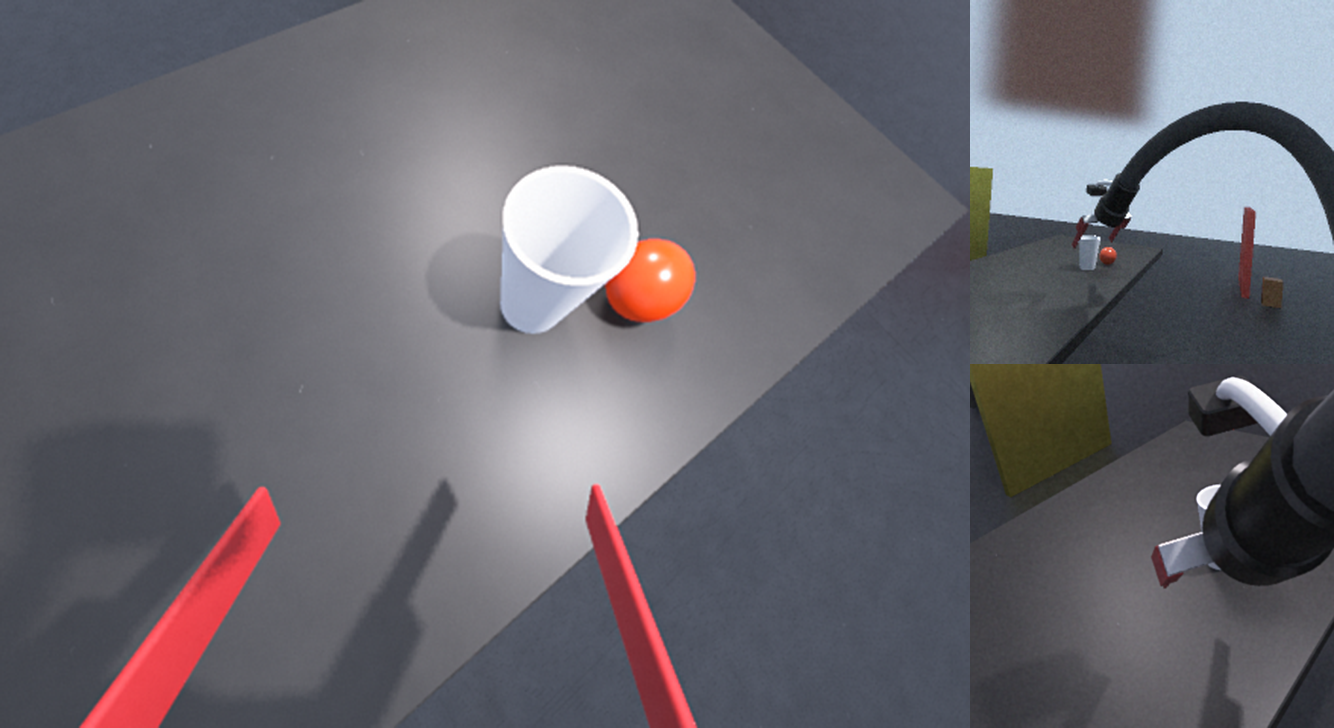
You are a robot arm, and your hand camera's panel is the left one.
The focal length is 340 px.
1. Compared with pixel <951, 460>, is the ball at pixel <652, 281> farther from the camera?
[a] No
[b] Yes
[a]
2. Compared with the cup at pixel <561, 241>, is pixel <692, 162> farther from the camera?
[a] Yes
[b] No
[a]
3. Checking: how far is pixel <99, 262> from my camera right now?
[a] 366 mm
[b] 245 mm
[b]
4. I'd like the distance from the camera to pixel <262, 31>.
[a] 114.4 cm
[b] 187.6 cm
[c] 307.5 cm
[a]
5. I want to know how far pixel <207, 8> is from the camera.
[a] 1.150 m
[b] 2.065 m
[a]
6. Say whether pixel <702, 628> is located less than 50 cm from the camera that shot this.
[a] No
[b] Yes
[a]
